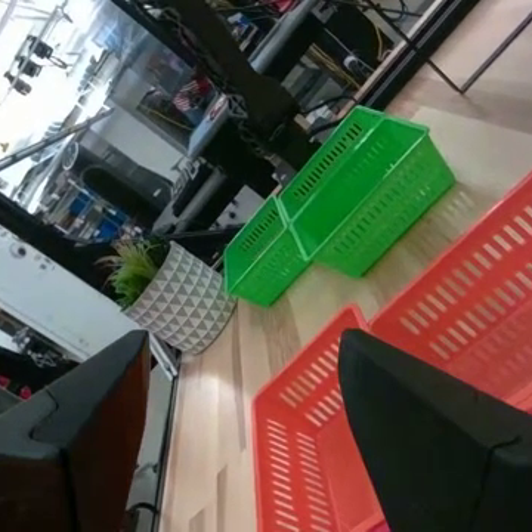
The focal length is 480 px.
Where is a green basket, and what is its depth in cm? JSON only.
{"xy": [263, 263], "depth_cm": 59.7}
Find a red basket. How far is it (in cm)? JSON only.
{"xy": [316, 497], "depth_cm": 32.5}
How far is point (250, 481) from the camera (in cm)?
42.3
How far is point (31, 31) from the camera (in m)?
3.56
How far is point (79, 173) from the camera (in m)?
2.21
